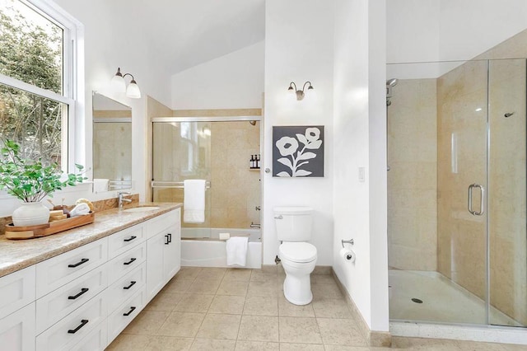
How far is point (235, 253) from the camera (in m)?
2.547
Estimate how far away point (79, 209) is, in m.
1.460
